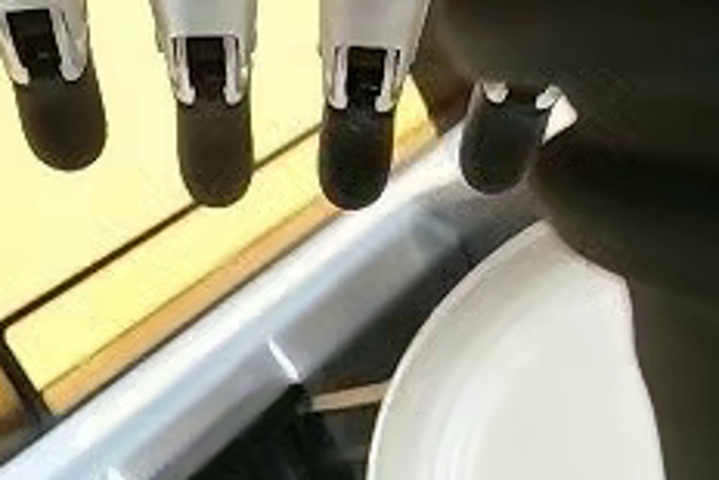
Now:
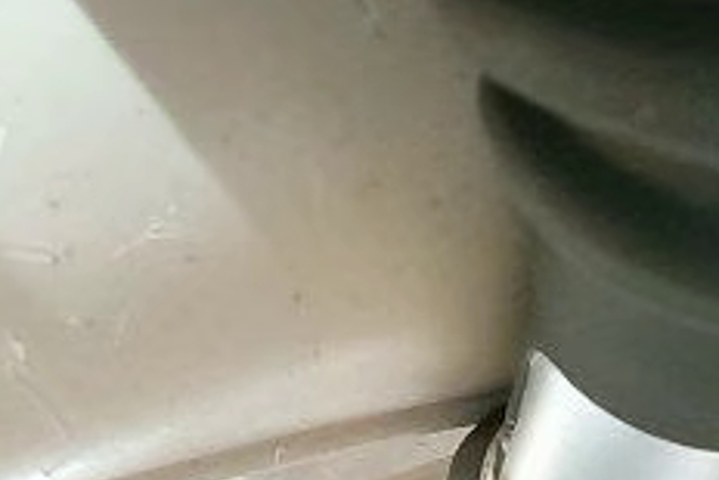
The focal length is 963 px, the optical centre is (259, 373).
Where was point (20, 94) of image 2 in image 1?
moved
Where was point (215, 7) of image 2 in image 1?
moved
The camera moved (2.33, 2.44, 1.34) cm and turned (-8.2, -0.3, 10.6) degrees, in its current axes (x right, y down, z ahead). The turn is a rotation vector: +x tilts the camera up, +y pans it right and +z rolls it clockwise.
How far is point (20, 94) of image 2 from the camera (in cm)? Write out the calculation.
In image 1: it moved, so can't triangulate
Estimated depth: about 8.6 cm
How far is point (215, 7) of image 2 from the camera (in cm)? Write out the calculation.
In image 1: it moved, so can't triangulate
Estimated depth: about 8.5 cm
